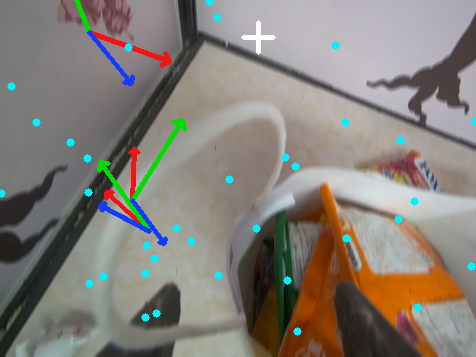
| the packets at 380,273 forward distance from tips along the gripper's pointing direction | 1.6 inches |
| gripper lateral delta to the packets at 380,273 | right: 3.3 inches |
